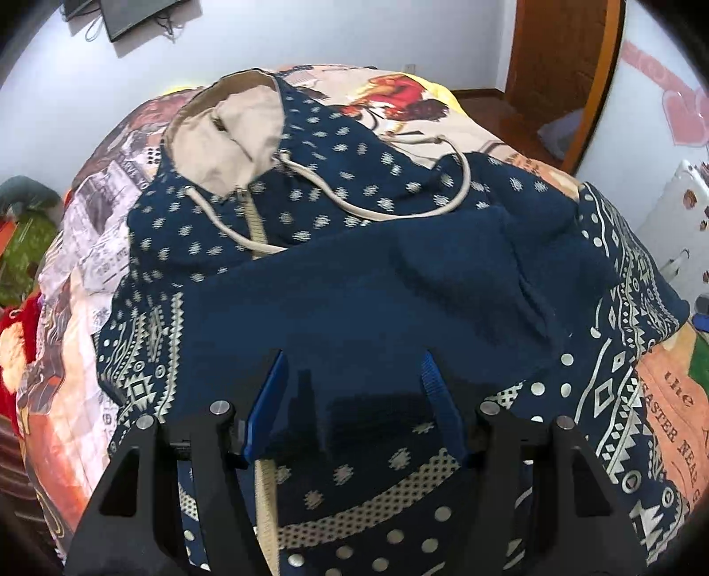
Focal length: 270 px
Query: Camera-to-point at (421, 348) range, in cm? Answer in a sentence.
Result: From the lens, the point at (421, 348) is about 14.3 cm away.
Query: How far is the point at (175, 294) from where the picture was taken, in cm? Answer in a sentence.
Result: In this image, the depth of the point at (175, 294) is roughly 19.6 cm.
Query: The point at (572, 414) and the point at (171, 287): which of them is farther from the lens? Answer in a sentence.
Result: Of the point at (572, 414) and the point at (171, 287), the one farther from the camera is the point at (171, 287).
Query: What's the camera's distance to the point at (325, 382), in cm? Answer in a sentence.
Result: Measured from the camera, the point at (325, 382) is 14.5 cm away.
